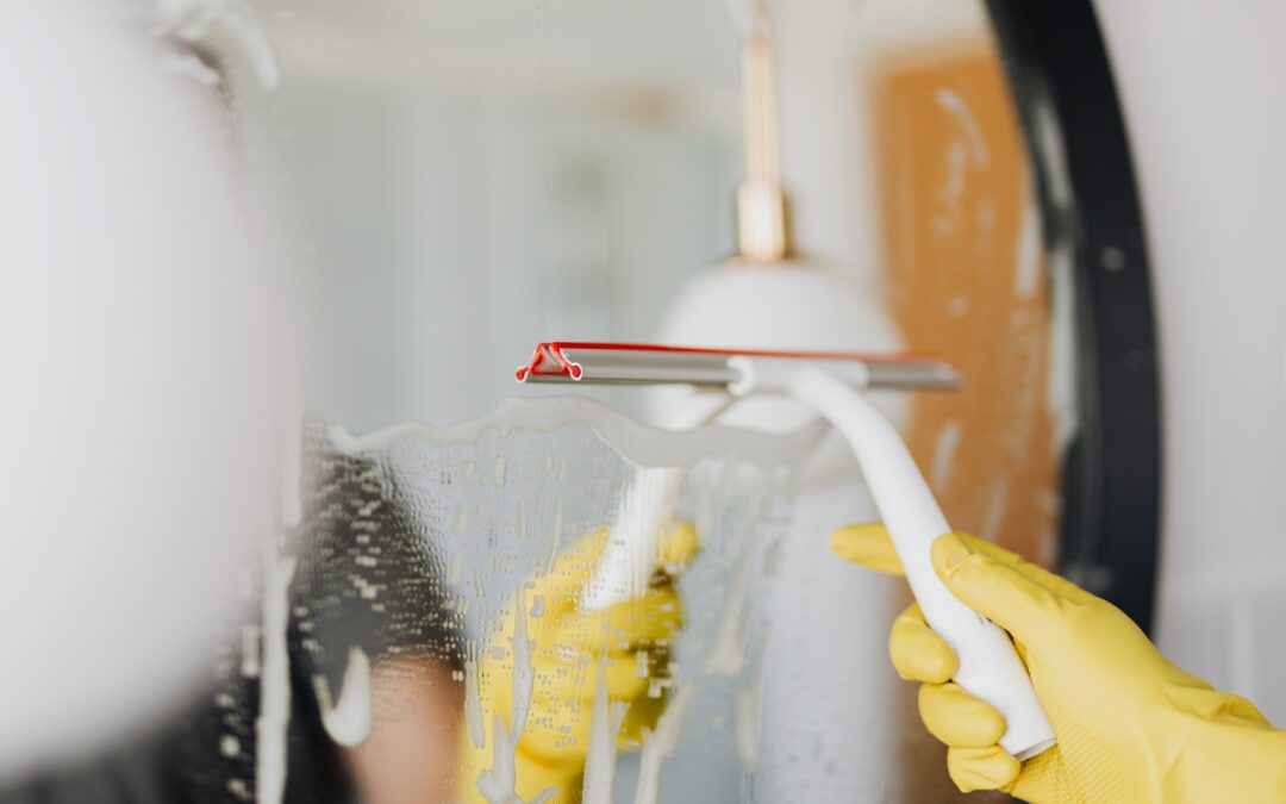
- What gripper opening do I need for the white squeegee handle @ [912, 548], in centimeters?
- I'd say 2.8 centimeters.
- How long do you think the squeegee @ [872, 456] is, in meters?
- I'd put the squeegee @ [872, 456] at 0.302 meters.
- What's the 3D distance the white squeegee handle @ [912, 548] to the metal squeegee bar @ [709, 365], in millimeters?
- I get 129 millimeters.
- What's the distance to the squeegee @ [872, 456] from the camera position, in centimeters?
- Maybe 87.1 centimeters.
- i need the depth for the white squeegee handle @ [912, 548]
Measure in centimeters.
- It's 84.7 centimeters away.
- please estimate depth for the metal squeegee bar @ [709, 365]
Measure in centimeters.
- 85.7 centimeters or so.
